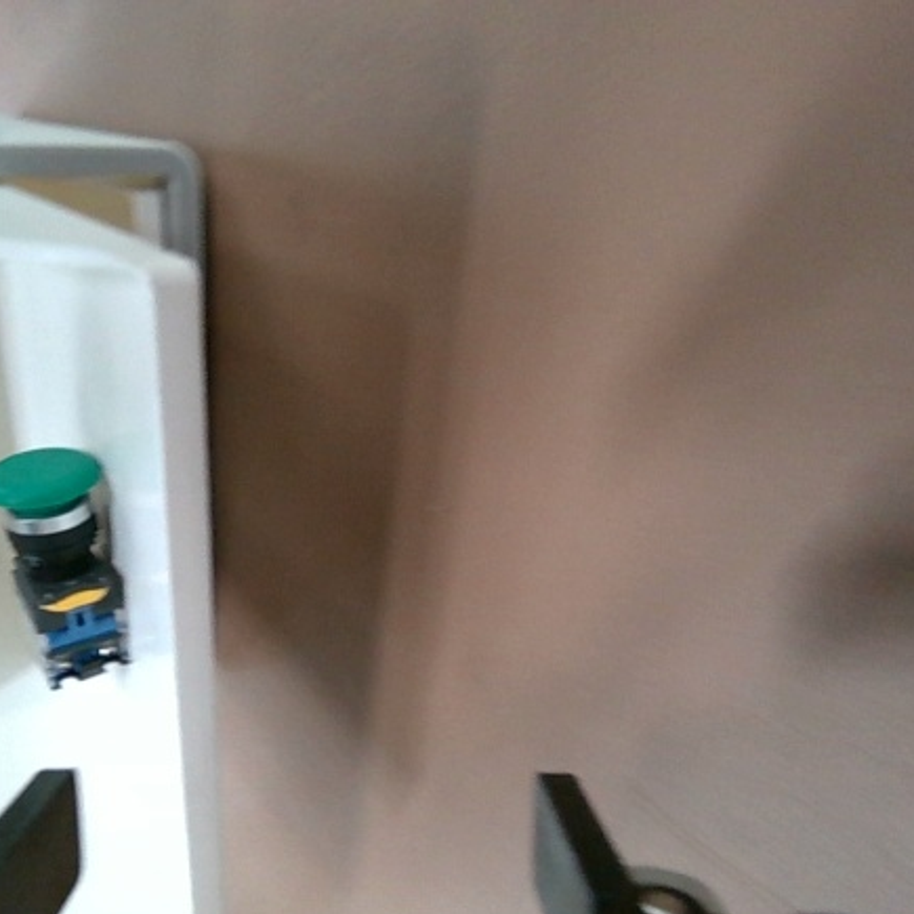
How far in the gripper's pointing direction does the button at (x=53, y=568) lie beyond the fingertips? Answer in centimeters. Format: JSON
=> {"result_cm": 13.3}
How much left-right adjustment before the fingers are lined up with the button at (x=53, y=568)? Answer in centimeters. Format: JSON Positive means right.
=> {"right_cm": -10.0}
